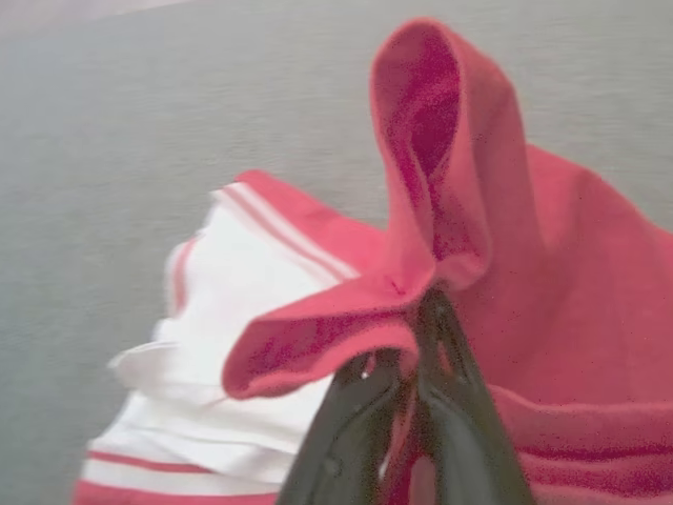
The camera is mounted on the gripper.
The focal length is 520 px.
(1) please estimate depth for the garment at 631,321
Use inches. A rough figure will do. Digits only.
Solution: 7
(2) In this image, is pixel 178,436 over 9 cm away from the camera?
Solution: yep
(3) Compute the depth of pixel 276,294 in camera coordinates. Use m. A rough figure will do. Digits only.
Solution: 0.23
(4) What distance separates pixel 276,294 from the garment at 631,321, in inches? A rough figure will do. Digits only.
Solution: 6
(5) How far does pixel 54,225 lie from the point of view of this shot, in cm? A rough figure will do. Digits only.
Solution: 34
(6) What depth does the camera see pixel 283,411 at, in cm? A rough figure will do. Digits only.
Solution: 21
